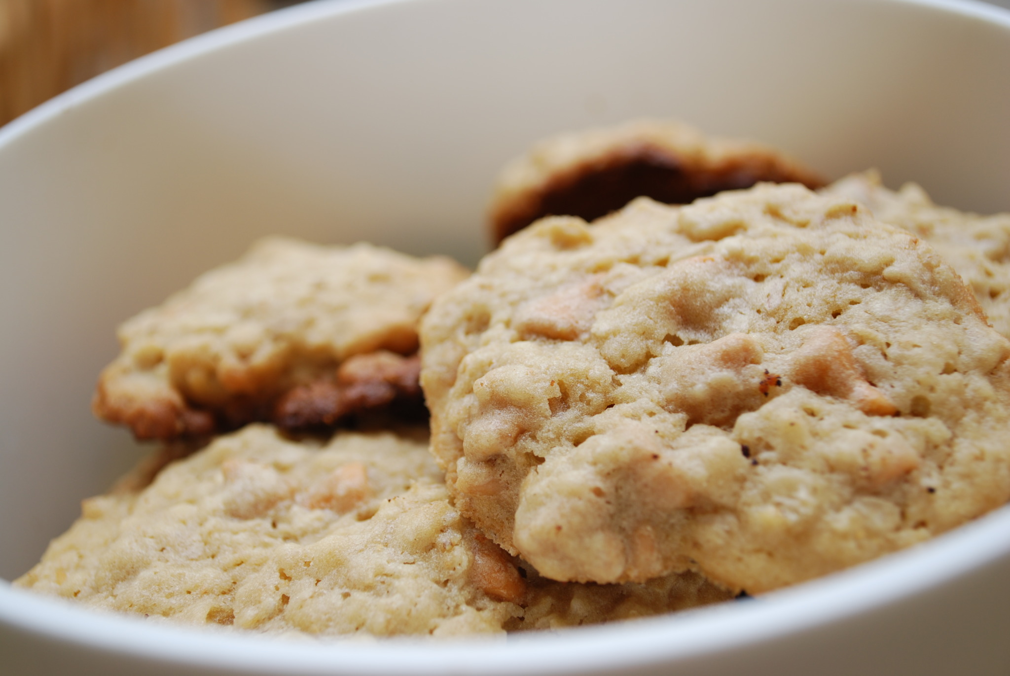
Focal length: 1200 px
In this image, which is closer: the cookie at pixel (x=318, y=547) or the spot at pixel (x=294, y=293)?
The cookie at pixel (x=318, y=547)
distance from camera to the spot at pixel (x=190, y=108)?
Approx. 16.6 cm
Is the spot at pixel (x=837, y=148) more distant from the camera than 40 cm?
No
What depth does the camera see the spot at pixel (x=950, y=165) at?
Approx. 15.5 cm
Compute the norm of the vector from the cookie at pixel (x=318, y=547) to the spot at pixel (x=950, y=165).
Approx. 9.4 cm
